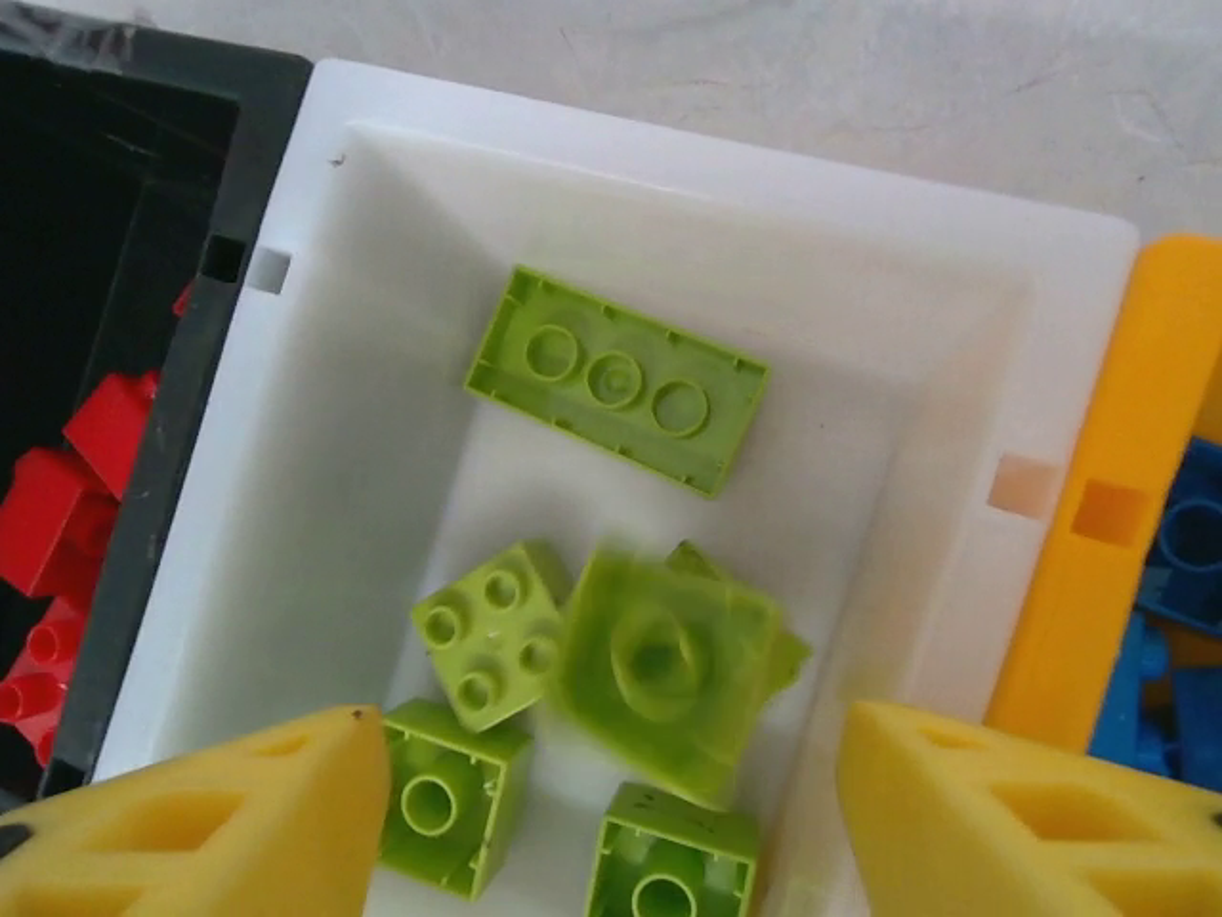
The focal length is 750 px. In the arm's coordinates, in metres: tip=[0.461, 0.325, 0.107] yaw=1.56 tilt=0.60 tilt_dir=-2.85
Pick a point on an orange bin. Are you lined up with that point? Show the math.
Orange bin: pixel (1108, 516)
Going straight down, the gripper lands at: (662, 681)
Offset right in the image ≈ 0.060 m
Offset up in the image ≈ 0.027 m
Image right, in the arm's axes = (cos(yaw), sin(yaw)) = (cos(1.56), sin(1.56)) = (0.011, 1.000)
Image up, in the arm's axes = (-sin(yaw), cos(yaw)) = (-1.000, 0.011)
Move = offset right * image right + offset up * image up = 0.060 * (0.011, 1.000) + 0.027 * (-1.000, 0.011) = (-0.026, 0.060) m
Target = tip + move = (0.461, 0.325) + (-0.026, 0.060) = (0.435, 0.385) m
Distance to move = sqrt((-0.026)^2 + 0.060^2) = 0.065 m
Lined up (within 0.02 m)? 0.065 >= 0.02, so no
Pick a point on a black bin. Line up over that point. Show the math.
Black bin: pixel (191, 383)
Going straight down, the gripper lands at: (662, 681)
Offset right in the image ≈ -0.071 m
Offset up in the image ≈ 0.051 m
Image right, in the arm's axes = (cos(yaw), sin(yaw)) = (cos(1.56), sin(1.56)) = (0.011, 1.000)
Image up, in the arm's axes = (-sin(yaw), cos(yaw)) = (-1.000, 0.011)
Move = offset right * image right + offset up * image up = -0.071 * (0.011, 1.000) + 0.051 * (-1.000, 0.011) = (-0.052, -0.070) m
Target = tip + move = (0.461, 0.325) + (-0.052, -0.070) = (0.409, 0.255) m
Distance to move = sqrt((-0.052)^2 + (-0.070)^2) = 0.087 m
Lined up to begin with (within 0.02 m)? 0.087 >= 0.02, so no
